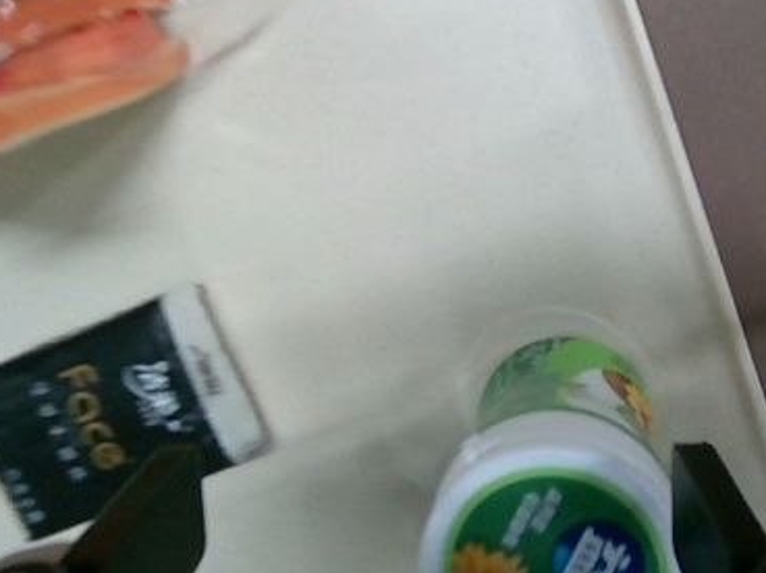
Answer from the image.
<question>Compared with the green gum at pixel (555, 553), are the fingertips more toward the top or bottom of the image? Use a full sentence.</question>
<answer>The fingertips are closer to the top edge than the green gum at pixel (555, 553).</answer>
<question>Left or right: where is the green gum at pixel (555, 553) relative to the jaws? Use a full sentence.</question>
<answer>Relative to the end effector, the green gum at pixel (555, 553) falls on the right.</answer>
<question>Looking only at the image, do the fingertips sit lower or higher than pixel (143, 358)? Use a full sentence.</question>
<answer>The fingertips are lower in the image.</answer>
